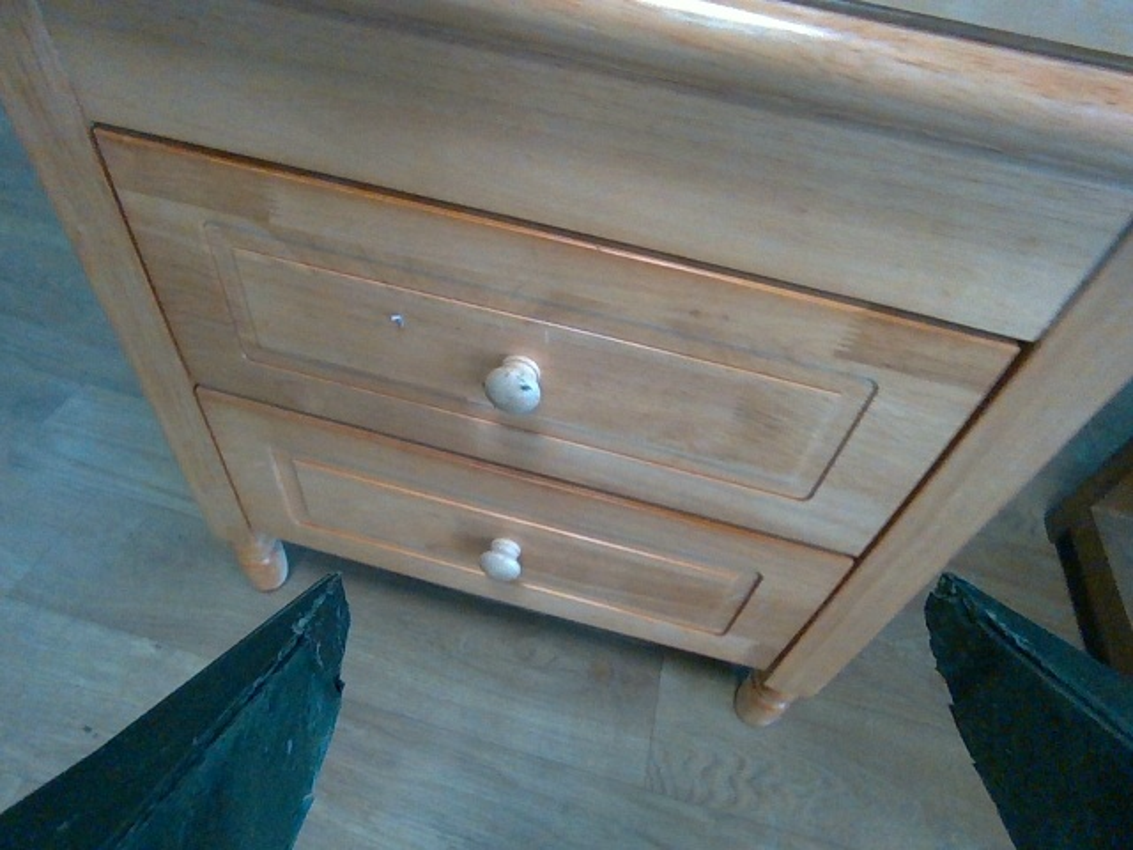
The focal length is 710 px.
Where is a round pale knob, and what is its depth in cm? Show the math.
Location: (514, 390)
Endpoints: (512, 356), (512, 413)
Apparent span = 413 − 356 = 57 px
Actual span ≈ 2.5 cm
Distance from the camera = focal length × actual span ÷ apparent span = 710 × 2.5 ÷ 57 = 31.1 cm
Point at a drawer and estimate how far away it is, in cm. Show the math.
Location: (399, 505)
Endpoints: (225, 461), (807, 614)
Apparent span = √((807 − 225)² + (614 − 461)²) = 602 px
Actual span ≈ 37.0 cm
Distance from the camera = focal length × actual span ÷ apparent span = 710 × 37.0 ÷ 602 = 43.6 cm
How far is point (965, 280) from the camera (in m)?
0.241
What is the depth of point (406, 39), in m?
0.224
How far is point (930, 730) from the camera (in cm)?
57.8
